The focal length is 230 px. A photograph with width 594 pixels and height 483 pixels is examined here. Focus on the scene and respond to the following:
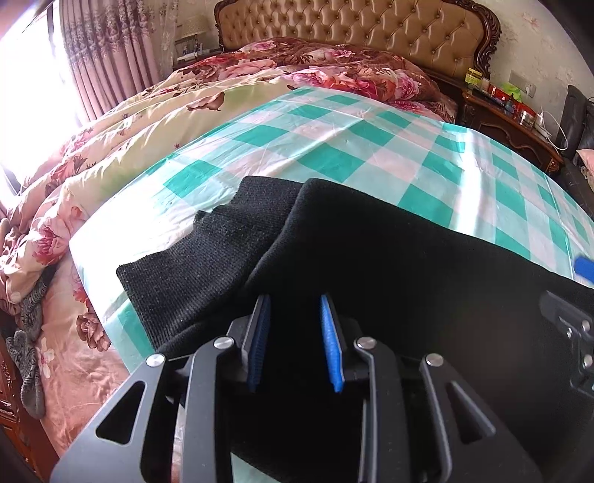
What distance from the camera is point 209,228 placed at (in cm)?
15.7

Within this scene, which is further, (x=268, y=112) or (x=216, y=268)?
(x=268, y=112)

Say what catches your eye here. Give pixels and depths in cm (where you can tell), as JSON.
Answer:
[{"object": "floral quilt", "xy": [111, 148], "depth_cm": 46.5}, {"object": "tufted headboard", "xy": [352, 29]}, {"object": "green-and-white checked sheet", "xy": [334, 141], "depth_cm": 27.5}, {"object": "cluttered wooden nightstand", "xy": [512, 111]}]

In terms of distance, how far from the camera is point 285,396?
0.101 m

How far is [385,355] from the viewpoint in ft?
0.223

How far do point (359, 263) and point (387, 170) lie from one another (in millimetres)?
154

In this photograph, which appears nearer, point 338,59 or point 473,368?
point 473,368

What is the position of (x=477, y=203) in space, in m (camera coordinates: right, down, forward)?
(0.212, -0.049, 0.204)

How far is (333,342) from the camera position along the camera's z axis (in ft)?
0.269

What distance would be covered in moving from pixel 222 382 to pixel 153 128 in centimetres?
50.5

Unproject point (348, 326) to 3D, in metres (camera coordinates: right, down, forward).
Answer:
(0.021, 0.034, 0.091)

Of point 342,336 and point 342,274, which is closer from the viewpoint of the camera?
point 342,336

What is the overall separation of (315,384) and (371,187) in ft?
0.615

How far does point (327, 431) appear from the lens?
0.296 ft

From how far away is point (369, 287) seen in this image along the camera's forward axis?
132mm

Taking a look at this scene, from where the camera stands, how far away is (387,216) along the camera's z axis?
15.6 centimetres

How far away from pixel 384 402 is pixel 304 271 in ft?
0.288

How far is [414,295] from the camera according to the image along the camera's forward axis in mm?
131
